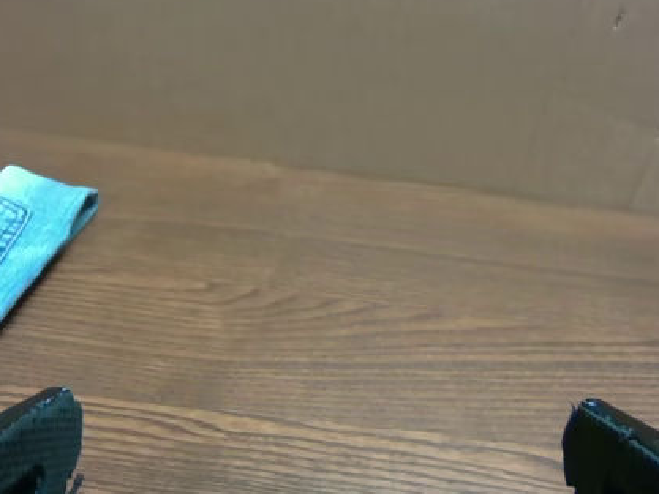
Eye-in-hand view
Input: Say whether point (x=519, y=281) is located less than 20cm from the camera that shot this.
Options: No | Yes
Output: No
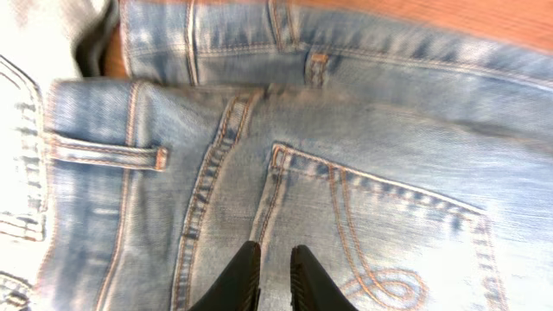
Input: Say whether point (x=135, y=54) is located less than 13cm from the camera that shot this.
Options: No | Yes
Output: No
